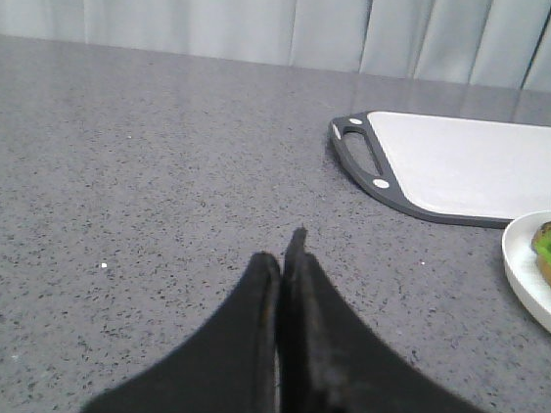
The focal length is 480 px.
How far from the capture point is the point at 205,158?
1.527ft

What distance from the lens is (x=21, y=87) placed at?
1.868ft

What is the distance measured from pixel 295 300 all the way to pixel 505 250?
30.2 cm

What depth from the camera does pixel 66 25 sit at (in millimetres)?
724

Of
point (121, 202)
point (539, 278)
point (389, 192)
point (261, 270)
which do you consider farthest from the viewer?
point (389, 192)

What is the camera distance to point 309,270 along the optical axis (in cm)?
11.1

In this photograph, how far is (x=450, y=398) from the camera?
64 mm

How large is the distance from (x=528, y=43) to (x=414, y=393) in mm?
844

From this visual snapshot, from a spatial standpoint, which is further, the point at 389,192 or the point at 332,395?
the point at 389,192

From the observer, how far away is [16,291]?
0.30 metres

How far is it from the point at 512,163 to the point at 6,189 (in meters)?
0.49

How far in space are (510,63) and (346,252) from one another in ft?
1.96

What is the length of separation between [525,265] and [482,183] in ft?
0.41

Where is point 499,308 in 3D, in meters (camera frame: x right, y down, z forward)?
(0.151, 0.068, 0.326)

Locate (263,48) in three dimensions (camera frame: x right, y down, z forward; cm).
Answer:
(-1.9, -25.1, 75.1)

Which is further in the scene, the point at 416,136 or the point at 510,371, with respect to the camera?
the point at 416,136

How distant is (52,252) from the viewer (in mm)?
329

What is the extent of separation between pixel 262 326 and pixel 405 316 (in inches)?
9.55

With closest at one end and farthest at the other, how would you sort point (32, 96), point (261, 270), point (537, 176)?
1. point (261, 270)
2. point (537, 176)
3. point (32, 96)

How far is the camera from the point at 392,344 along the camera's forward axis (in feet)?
0.95

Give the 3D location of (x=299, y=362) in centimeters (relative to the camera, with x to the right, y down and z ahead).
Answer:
(0.4, 2.7, 8.6)

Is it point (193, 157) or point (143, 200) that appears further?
point (193, 157)

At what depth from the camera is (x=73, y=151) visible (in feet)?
1.48
